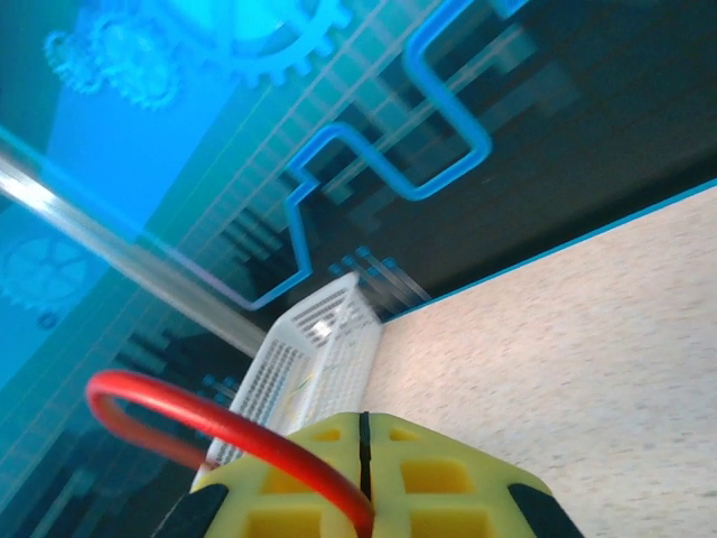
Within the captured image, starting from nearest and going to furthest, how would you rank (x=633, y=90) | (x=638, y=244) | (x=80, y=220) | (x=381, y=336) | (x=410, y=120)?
(x=633, y=90), (x=638, y=244), (x=410, y=120), (x=381, y=336), (x=80, y=220)

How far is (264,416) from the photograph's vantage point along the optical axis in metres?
0.755

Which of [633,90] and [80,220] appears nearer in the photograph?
[633,90]

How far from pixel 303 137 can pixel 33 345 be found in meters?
0.581

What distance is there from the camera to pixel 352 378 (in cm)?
63.4

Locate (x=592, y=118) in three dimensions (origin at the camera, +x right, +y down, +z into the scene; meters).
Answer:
(0.230, -0.154, 0.431)

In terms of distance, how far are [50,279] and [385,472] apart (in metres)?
0.898

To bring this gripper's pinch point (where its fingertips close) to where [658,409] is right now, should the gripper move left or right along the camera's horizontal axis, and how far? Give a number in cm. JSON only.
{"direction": "right", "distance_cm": 22.5}

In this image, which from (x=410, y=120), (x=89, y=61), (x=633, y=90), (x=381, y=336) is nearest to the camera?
(x=633, y=90)

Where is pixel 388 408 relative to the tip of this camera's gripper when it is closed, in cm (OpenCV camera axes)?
(3.6, 14.7, 49.6)

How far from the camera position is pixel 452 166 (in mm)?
519

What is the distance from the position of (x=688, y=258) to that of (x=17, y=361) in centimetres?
92.0

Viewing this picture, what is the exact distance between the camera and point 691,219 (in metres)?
0.411

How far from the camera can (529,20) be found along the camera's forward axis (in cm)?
38.8

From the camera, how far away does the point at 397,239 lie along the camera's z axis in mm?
632

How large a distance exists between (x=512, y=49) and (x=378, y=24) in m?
0.132

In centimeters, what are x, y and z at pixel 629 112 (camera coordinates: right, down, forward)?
(25.8, -15.4, 41.7)

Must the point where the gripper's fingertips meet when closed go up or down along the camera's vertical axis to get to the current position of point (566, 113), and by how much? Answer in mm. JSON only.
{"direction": "up", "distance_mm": 195}

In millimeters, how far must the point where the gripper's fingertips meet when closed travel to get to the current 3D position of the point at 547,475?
339

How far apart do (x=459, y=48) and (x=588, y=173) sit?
0.636 feet

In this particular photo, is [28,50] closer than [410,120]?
No

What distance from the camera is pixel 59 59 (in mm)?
582

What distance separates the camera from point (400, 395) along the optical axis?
0.587m

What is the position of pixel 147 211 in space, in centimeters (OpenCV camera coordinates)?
(-37.4, -10.9, 76.6)

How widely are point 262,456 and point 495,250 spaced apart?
57.4 centimetres

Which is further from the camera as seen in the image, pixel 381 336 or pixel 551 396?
pixel 381 336

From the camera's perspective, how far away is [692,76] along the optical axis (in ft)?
1.249
